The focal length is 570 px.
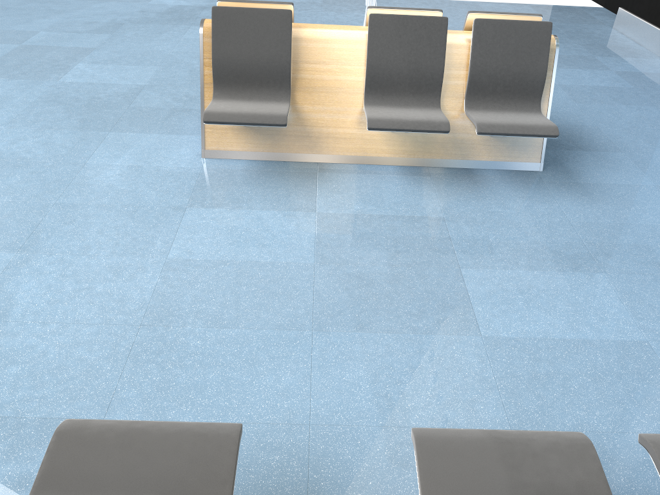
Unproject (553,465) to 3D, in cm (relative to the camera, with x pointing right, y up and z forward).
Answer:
(59, -58, 151)

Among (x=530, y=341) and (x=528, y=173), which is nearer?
(x=530, y=341)

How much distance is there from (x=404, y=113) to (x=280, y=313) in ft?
5.38

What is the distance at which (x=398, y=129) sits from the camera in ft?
11.1

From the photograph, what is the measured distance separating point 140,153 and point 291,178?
105 centimetres

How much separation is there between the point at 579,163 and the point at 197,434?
11.1ft

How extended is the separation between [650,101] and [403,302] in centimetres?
381

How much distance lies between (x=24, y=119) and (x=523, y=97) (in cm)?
350

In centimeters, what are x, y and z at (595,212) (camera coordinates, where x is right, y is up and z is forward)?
(159, 21, 342)

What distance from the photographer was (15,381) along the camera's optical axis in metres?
2.17

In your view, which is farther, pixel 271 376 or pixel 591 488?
pixel 271 376

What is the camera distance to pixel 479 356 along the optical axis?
2391 millimetres

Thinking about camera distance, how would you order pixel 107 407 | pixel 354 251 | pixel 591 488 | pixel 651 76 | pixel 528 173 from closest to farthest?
pixel 591 488 < pixel 107 407 < pixel 354 251 < pixel 528 173 < pixel 651 76

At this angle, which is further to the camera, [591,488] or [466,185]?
[466,185]

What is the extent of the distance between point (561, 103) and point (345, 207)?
2.69 meters

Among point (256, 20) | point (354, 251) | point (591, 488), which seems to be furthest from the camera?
point (256, 20)

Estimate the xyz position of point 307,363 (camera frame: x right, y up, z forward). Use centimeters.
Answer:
(-9, -47, 231)

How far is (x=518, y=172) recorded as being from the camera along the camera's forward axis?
3814 mm

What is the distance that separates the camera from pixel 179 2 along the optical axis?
24.1ft

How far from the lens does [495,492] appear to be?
1.45 metres

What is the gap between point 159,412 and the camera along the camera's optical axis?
209 cm

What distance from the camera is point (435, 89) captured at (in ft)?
12.0

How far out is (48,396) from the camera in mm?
2124
